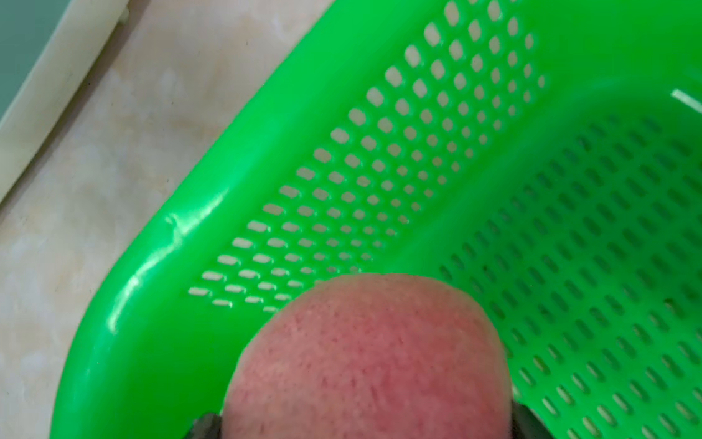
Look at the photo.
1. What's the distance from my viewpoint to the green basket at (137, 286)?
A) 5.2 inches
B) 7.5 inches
A
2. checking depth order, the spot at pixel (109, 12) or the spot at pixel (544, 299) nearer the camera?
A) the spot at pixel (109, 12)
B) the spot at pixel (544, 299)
B
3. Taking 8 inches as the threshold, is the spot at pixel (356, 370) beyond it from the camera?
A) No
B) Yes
A
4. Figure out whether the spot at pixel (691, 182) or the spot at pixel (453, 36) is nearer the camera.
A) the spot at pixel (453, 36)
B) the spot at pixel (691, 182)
A
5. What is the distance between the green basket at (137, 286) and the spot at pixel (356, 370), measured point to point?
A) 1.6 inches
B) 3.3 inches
B
